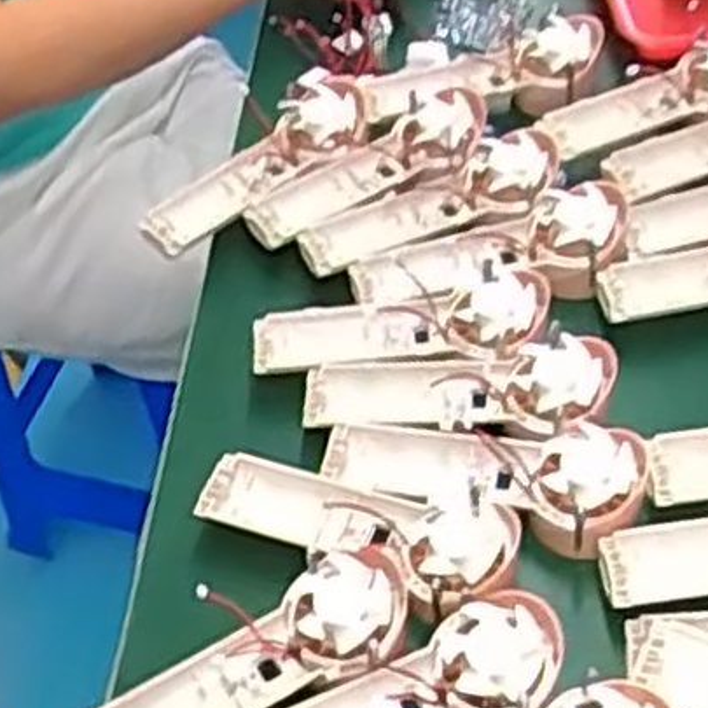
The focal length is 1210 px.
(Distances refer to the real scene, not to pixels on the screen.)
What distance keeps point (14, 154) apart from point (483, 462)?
1.944 feet

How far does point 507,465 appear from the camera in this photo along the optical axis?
26.02 inches

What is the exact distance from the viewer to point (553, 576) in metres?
0.650

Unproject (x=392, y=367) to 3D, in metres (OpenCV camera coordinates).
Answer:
(0.023, 0.008, 0.711)

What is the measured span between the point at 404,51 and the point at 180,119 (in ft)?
1.158

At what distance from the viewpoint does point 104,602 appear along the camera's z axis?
149.9 cm

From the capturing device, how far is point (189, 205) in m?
0.821

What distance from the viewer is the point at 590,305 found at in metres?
0.768

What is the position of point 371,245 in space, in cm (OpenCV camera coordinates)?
(1.2, -7.1, 79.6)

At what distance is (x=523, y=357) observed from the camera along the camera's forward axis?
2.258 feet

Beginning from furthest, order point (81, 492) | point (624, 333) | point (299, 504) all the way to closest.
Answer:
point (81, 492)
point (624, 333)
point (299, 504)

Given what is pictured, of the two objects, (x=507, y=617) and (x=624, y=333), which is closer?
(x=507, y=617)

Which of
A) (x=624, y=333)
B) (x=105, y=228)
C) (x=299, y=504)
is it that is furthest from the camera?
(x=105, y=228)

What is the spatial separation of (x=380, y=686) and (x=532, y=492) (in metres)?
0.137

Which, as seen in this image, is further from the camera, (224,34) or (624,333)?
(224,34)

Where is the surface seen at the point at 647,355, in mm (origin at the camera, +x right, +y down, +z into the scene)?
(179, 1, 729)

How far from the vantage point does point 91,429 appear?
1.421 metres

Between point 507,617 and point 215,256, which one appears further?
point 215,256

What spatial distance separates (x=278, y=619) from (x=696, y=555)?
0.217m

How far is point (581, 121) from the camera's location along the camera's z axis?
0.838 meters

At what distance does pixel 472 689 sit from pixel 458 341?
23.1 cm

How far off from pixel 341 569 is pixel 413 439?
0.352ft

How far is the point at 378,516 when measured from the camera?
64.2 centimetres
